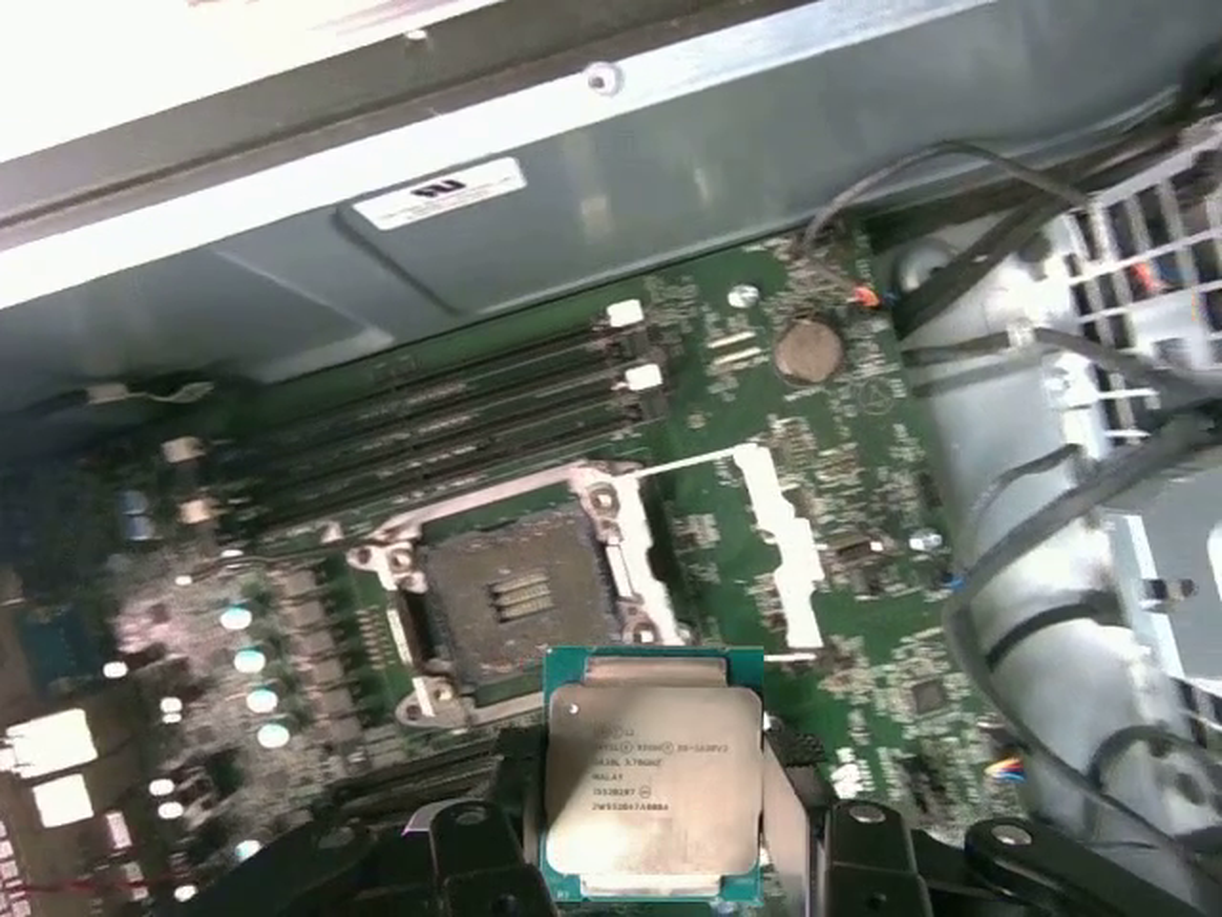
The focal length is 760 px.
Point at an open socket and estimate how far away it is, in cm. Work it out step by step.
Position in the image: (505, 600)
Edges: (394, 633), (648, 555)
Span in pixels = √((648 - 394)² + (633 - 555)²) = 266 px
Real span ≈ 8.9 cm
Depth = focal length · real span / span in pixels = 760 · 8.9 / 266 = 25.4 cm
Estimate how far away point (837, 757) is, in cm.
25.6
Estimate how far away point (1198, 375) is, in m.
0.209
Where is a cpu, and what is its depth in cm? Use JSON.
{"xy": [648, 776], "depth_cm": 14.7}
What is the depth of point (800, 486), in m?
0.253
